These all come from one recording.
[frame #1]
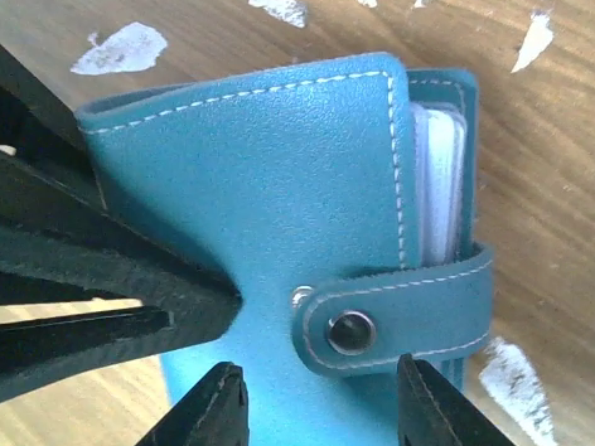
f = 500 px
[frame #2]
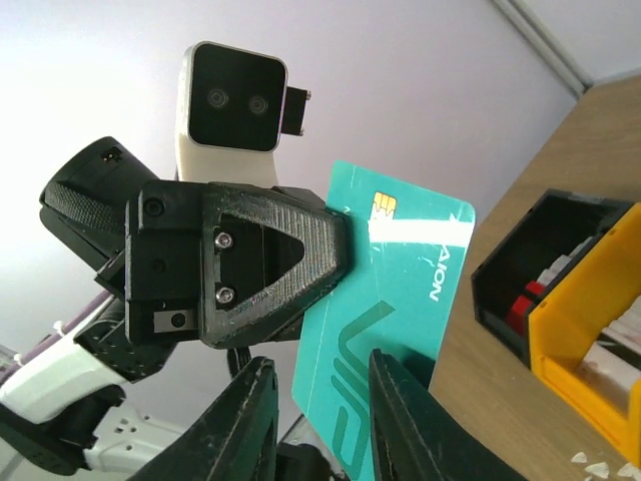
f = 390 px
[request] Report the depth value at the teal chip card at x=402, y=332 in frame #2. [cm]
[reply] 9.5 cm
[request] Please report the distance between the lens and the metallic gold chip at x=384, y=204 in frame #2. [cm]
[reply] 9.8 cm
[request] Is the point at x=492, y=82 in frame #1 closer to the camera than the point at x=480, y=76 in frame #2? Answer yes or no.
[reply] yes
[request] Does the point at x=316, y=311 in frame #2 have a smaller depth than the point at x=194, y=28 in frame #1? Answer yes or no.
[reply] yes
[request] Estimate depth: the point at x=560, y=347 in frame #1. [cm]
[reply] 11.8 cm
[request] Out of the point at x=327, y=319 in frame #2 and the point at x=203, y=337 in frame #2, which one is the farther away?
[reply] the point at x=203, y=337 in frame #2
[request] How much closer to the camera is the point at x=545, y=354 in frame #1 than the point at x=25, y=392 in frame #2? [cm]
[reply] 24.3 cm
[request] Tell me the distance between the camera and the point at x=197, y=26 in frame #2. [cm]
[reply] 60.0 cm
